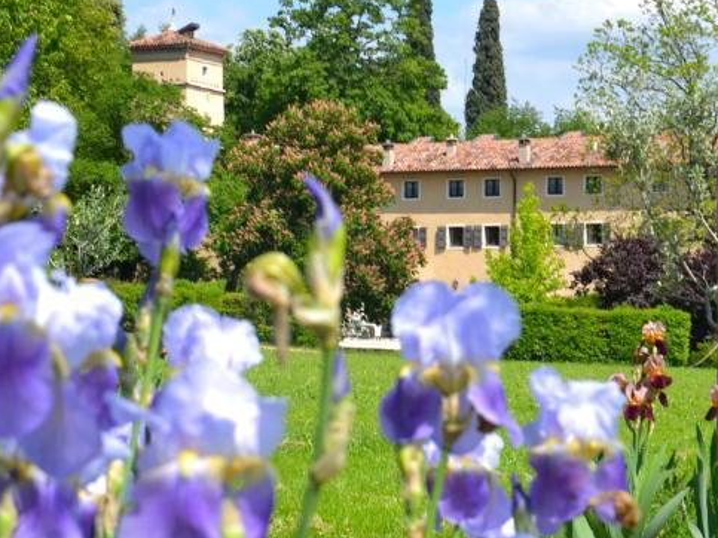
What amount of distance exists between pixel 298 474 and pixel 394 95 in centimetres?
3407

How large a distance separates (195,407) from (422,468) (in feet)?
1.33

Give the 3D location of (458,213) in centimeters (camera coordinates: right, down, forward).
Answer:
(343, -192, 4500)

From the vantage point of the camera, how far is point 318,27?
40774mm

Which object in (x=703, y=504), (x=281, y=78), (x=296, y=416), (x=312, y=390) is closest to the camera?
(x=703, y=504)

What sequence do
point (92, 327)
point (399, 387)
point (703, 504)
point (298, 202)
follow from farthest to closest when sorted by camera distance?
point (298, 202) > point (703, 504) > point (399, 387) > point (92, 327)

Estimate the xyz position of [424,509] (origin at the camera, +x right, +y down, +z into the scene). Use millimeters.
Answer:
(71, 259, 1432)

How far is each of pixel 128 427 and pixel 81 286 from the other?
37 cm

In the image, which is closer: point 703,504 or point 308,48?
point 703,504

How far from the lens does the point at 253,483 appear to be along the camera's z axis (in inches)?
44.3

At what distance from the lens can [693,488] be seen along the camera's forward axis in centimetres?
583

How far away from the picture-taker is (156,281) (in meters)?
1.51

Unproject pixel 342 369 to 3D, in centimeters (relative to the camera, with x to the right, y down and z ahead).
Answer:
(-1, 9, 117)

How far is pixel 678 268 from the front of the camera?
1124 centimetres

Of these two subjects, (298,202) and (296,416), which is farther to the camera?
(298,202)

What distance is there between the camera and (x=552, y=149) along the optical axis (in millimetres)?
43501

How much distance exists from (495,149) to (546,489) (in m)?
43.3

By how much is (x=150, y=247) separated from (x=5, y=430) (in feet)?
1.67

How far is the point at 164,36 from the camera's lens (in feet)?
191

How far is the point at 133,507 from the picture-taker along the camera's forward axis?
1133 mm

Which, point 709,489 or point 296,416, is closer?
point 709,489

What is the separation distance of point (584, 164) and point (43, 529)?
41262 millimetres

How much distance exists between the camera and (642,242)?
30792 millimetres
